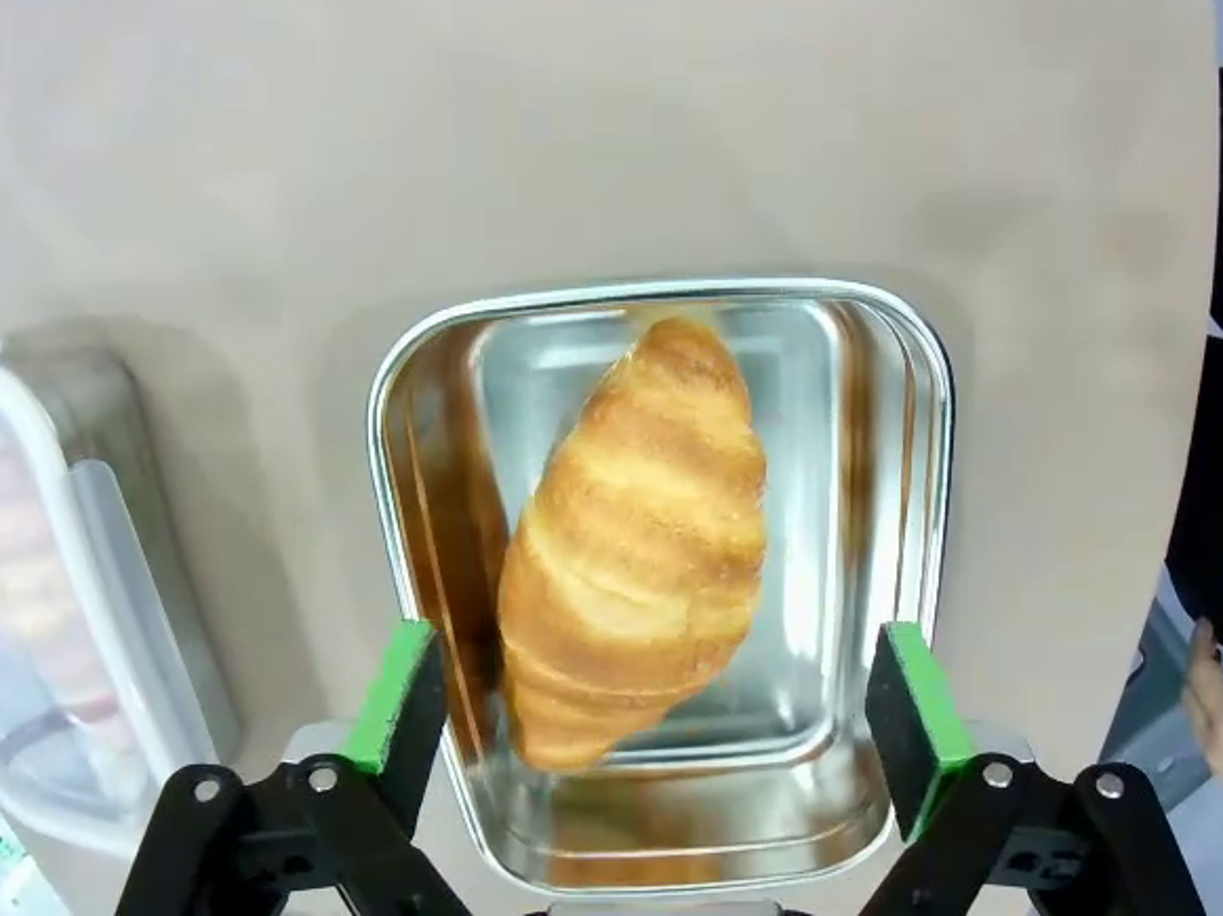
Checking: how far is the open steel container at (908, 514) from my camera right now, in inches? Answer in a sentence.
The open steel container at (908, 514) is at a depth of 7.2 inches.
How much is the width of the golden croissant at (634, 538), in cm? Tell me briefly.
Measured across, the golden croissant at (634, 538) comes to 6.4 centimetres.
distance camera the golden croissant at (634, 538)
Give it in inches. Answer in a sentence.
The golden croissant at (634, 538) appears at a camera distance of 6.9 inches.
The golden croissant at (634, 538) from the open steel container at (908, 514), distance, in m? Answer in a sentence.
Taking depth into account, the golden croissant at (634, 538) and the open steel container at (908, 514) are 0.069 metres apart.
